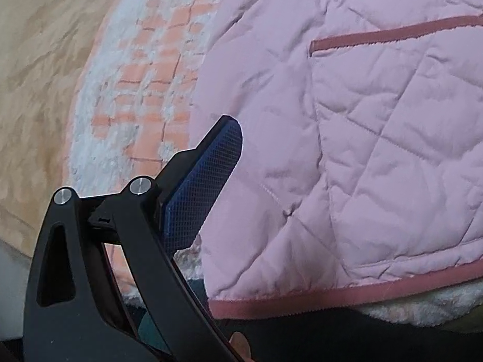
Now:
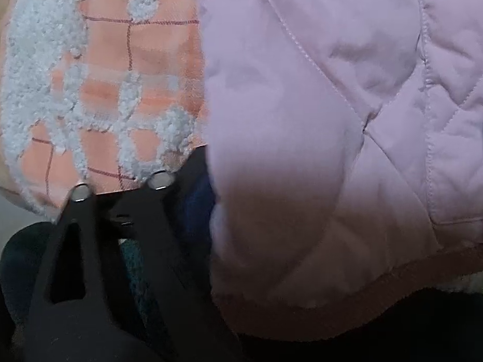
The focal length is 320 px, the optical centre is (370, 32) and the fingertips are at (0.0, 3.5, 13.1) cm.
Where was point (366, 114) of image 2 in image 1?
[289, 205]
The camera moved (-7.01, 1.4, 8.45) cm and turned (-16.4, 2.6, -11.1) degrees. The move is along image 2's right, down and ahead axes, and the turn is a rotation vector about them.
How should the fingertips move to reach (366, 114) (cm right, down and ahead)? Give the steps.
Match in image 1: (289, 205)
Lens distortion: too large to triangulate
Estimated depth ~ 10.7 cm
Right of the camera = (x - centre x) * depth / focal length = (366 - 370) * 10.7 / 320 = -0.1 cm
Down from the camera = (y - centre y) * depth / focal length = (114 - 32) * 10.7 / 320 = 2.7 cm
Offset = (right, down, depth) - fingertips = (-0.1, 2.7, 10.7) - (0.0, 3.5, 13.1) = (-0.1, -0.8, -2.4) cm
Between the fingers? maybe
